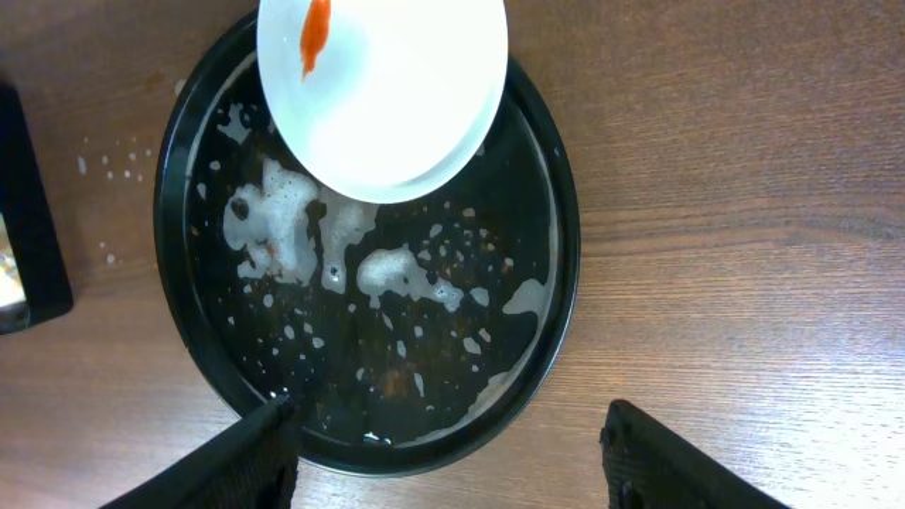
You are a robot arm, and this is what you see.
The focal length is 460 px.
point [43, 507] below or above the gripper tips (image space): Below
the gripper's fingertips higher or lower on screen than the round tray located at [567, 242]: Lower
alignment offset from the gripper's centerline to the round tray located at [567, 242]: Right: 7.2 cm, down: 4.0 cm
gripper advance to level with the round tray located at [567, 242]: 18.8 cm
